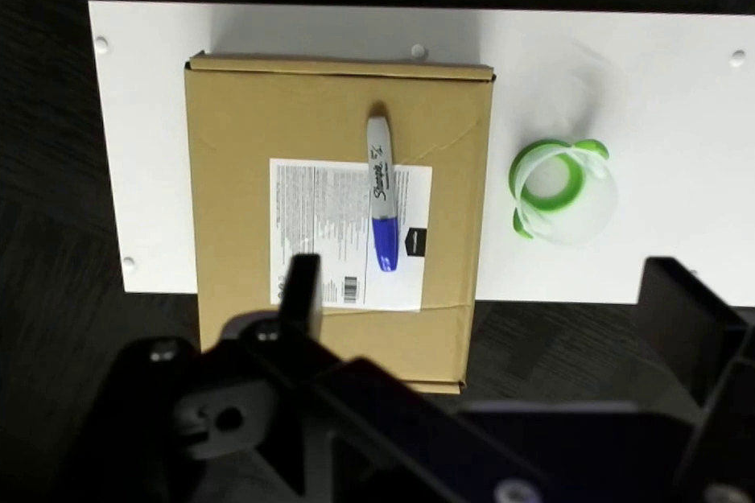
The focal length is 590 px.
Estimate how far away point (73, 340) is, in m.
1.354
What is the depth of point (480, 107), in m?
0.487
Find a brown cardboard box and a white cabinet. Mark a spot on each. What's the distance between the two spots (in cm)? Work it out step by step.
Brown cardboard box: at (455, 229), depth ≈ 52.0 cm
White cabinet: at (722, 181), depth ≈ 59.7 cm
Gap across the image ≈ 28.3 cm
Depth gap = 59.7 - 52.0 = 7.7 cm
Total distance = √(gap across the image² + depth gap²) = √(28.3² + 7.7²) = 29.3 cm
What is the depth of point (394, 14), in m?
0.546
